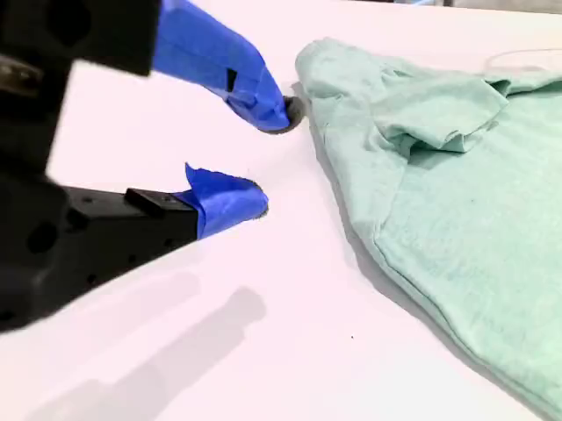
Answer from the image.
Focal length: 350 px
Query: Estimate depth: the spot at pixel (430, 104). A rough figure will do.
Result: I'd say 0.16 meters.
